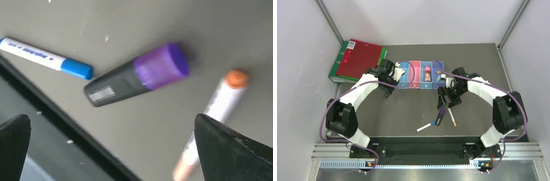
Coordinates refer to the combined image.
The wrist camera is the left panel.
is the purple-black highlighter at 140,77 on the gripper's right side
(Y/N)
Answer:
Y
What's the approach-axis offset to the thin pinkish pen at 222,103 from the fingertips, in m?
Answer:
Still 0.023 m.
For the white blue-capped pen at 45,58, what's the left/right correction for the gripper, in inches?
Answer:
I'd say 2.6 in to the left.
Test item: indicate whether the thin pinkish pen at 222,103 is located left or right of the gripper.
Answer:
Looks like right.
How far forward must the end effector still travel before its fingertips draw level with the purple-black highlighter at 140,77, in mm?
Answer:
49 mm in the pointing direction.
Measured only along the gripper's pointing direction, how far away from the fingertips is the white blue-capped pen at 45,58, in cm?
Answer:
Still 10.6 cm.
